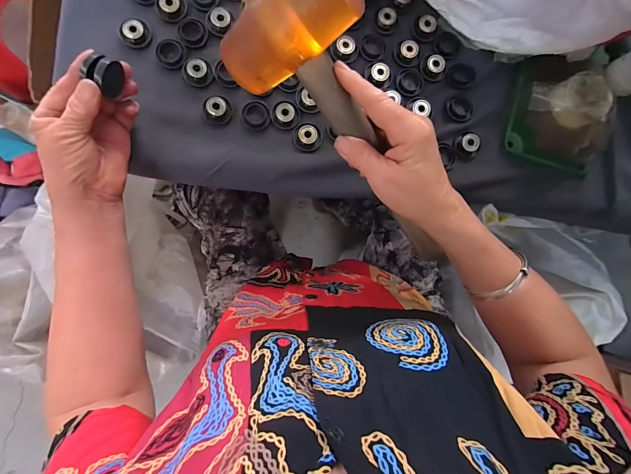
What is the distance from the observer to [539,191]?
408 mm

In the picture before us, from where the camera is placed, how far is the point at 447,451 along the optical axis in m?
0.181

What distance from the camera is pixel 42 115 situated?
0.279m

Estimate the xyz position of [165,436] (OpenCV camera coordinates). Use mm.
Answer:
(-114, 152, 236)

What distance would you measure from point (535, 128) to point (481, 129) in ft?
0.202

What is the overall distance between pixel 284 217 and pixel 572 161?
62.3 centimetres

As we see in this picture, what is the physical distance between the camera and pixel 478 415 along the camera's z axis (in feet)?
0.689

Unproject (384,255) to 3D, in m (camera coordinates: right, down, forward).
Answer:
(0.108, 0.028, 0.484)

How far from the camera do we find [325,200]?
2.512 ft

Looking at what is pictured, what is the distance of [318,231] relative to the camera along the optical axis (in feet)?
2.842

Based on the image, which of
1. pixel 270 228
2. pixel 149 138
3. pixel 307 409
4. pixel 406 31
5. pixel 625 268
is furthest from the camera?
pixel 625 268

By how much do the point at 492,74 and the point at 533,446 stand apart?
391 millimetres

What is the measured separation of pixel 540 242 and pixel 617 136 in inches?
9.00

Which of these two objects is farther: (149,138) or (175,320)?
(175,320)

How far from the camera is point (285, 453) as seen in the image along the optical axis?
186 millimetres

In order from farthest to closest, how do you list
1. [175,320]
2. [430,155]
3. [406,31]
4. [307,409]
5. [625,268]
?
1. [625,268]
2. [175,320]
3. [406,31]
4. [430,155]
5. [307,409]

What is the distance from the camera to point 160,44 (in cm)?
34.7

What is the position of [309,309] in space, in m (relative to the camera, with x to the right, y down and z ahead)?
(-0.006, 0.080, 0.339)

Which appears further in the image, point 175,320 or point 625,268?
point 625,268

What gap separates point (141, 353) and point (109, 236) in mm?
130

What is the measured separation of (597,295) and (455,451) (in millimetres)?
523

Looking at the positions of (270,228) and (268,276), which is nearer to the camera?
(268,276)

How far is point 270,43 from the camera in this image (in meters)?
0.226
